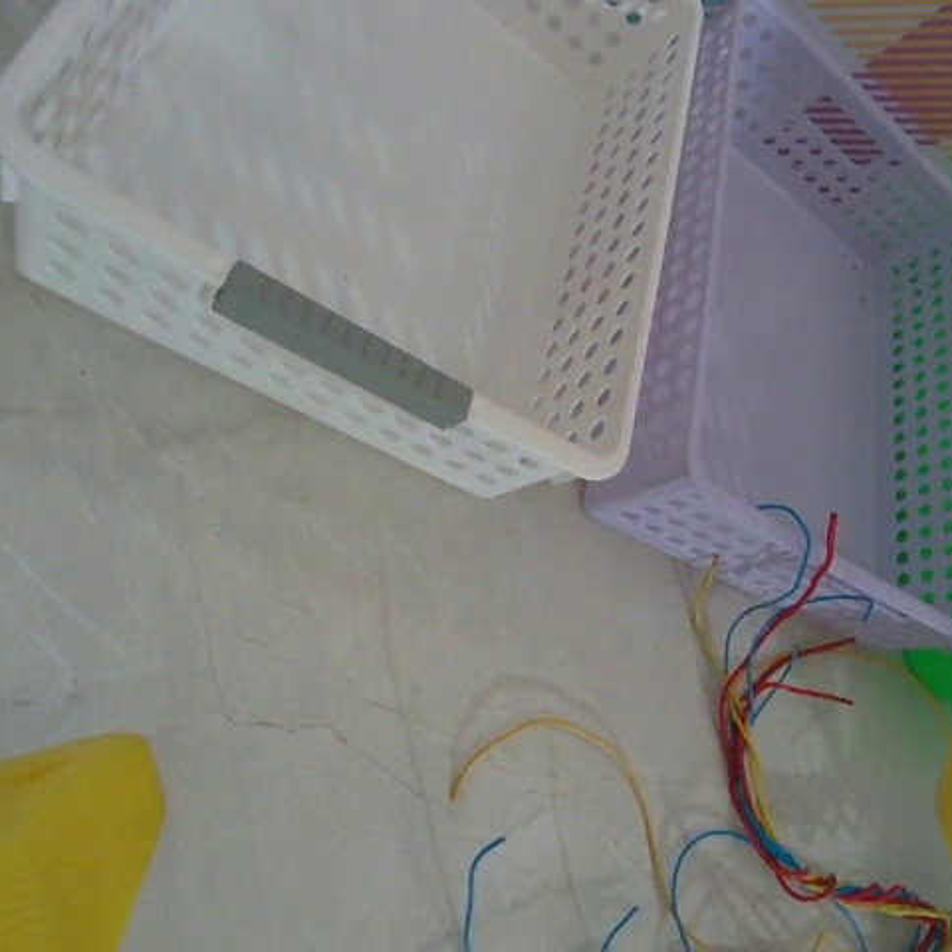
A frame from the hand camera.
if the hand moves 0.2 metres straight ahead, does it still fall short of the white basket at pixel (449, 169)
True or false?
True
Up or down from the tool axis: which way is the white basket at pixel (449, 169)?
Up
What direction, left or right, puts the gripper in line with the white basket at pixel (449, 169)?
Left
